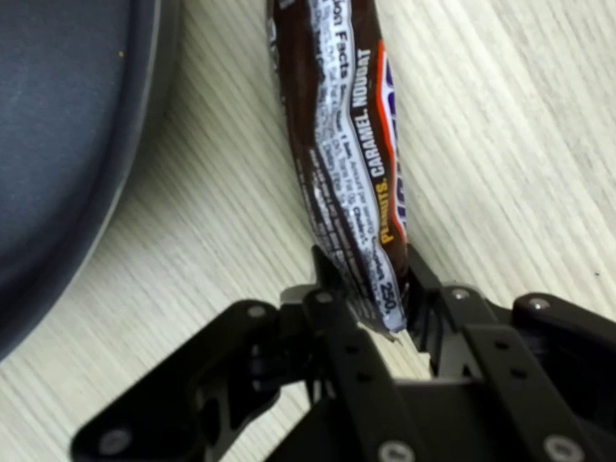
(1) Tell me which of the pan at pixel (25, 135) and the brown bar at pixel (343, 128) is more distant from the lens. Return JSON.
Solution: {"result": "pan"}
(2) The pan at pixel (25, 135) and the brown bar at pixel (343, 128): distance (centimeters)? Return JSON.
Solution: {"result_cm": 11.5}
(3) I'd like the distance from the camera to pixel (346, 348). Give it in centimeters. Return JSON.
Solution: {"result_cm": 9.7}
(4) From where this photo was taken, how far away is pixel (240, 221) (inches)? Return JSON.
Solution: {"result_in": 6.8}
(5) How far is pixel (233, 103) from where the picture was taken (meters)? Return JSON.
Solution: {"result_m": 0.161}
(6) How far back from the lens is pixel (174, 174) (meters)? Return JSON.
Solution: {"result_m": 0.169}
